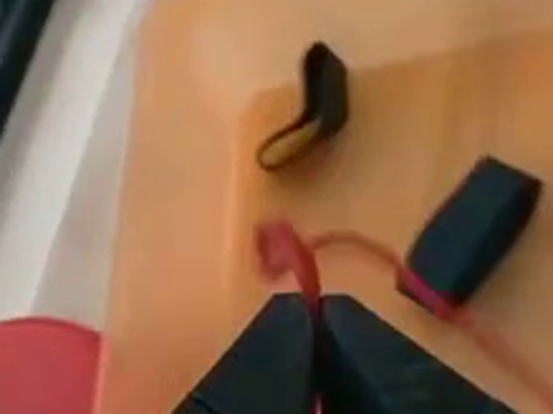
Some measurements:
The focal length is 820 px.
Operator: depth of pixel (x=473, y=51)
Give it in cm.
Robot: Maybe 32.1cm.
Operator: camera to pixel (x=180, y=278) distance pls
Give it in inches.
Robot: It's about 11.4in away.
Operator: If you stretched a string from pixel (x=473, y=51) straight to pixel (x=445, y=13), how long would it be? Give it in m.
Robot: I get 0.018m.
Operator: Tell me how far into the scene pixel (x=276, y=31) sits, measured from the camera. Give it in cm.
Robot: It's roughly 32.5cm from the lens.
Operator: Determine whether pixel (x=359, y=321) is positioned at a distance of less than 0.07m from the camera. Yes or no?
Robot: No.
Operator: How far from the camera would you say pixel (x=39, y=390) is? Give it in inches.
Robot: Pixel (x=39, y=390) sits about 11.2in away.
